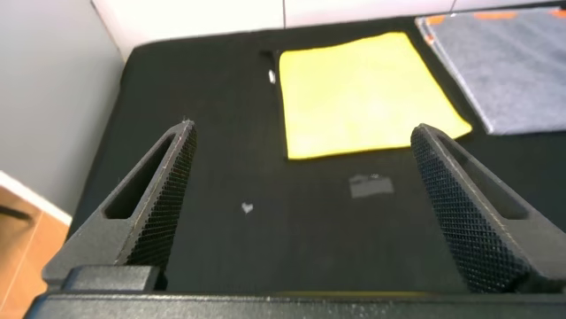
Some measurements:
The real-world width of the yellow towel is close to 28 cm.
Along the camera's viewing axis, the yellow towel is 52 cm out.
